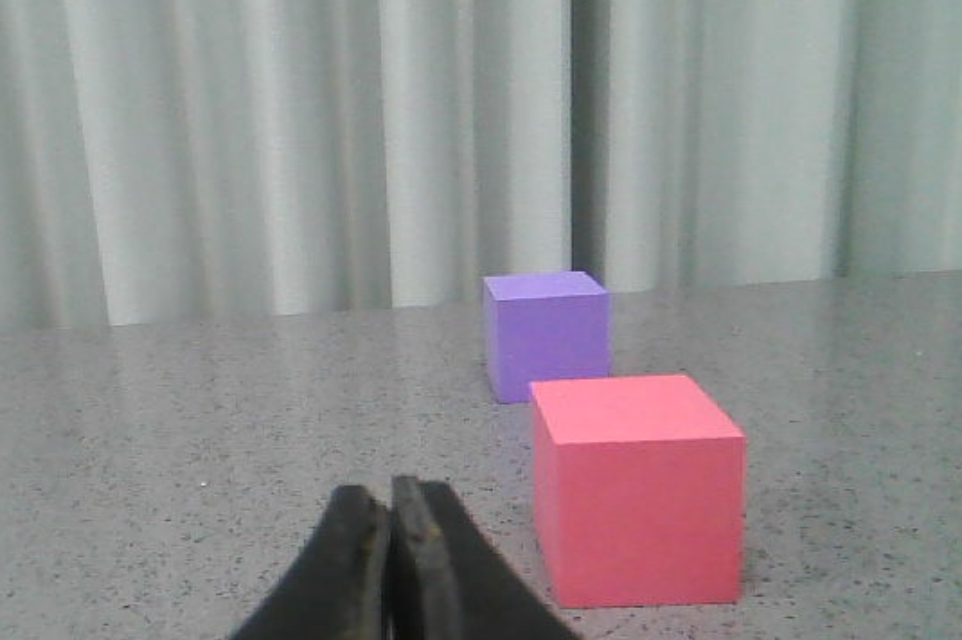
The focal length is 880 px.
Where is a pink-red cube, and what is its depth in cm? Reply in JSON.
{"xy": [641, 461], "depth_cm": 28.1}
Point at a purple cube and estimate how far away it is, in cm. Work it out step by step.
Pixel: (549, 319)
Edge pixels: (488, 339), (608, 332)
Span in the image = √((608 - 488)² + (339 - 332)²) = 120 px
Real span ≈ 6.5 cm
Depth = focal length × real span / span in the image = 880 × 6.5 / 120 = 47.7 cm
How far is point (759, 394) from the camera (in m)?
0.47
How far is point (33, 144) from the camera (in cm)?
69.7
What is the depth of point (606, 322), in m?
0.48
